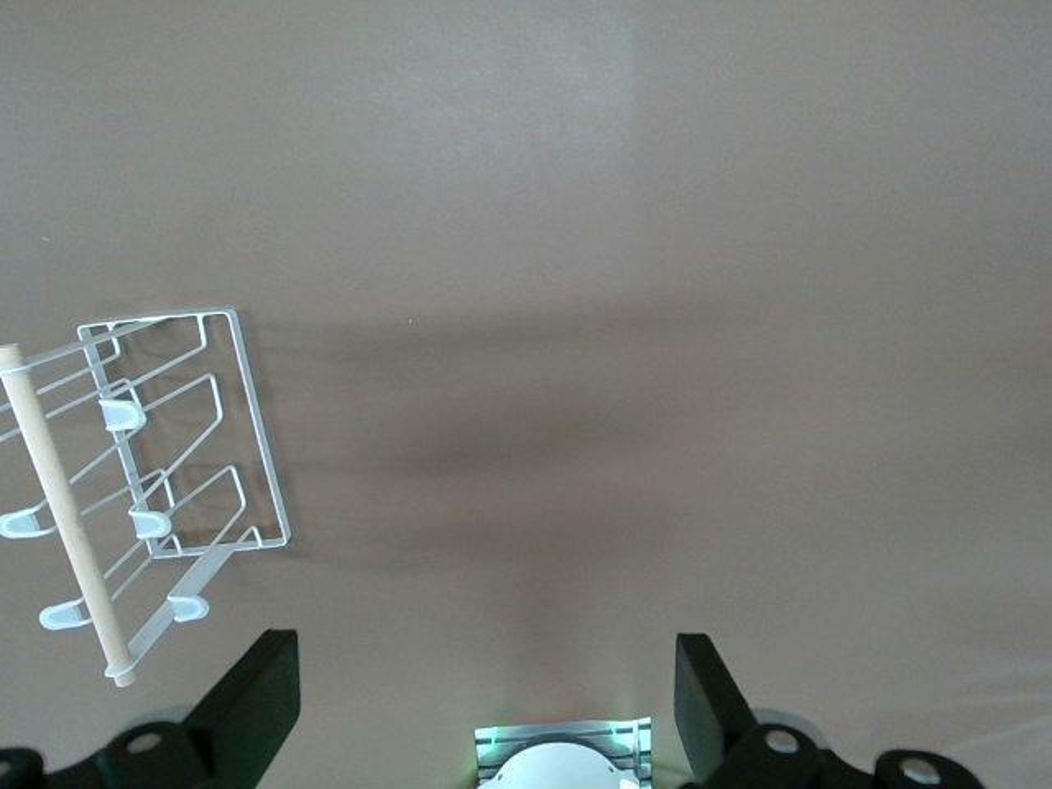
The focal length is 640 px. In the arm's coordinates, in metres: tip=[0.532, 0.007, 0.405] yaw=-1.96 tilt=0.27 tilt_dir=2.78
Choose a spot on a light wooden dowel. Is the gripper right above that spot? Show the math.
Light wooden dowel: pixel (23, 398)
Where the gripper would land: (515, 308)
Offset right in the picture ≈ -0.297 m
Offset up in the picture ≈ -0.011 m
Picture right, in the arm's axes = (cos(yaw), sin(yaw)) = (cos(-1.96), sin(-1.96)) = (-0.379, -0.925)
Picture up, in the arm's axes = (-sin(yaw), cos(yaw)) = (0.925, -0.379)
Move = offset right × picture right + offset up × picture up = -0.297 × (-0.379, -0.925) + (-0.011) × (0.925, -0.379) = (0.102, 0.279) m
Target = tip + move = (0.532, 0.007) + (0.102, 0.279) = (0.634, 0.286) m
Length of the move = √(0.102² + 0.279²) = 0.297 m
Lined up (within 0.02 m)? 0.297 ≥ 0.02, so no
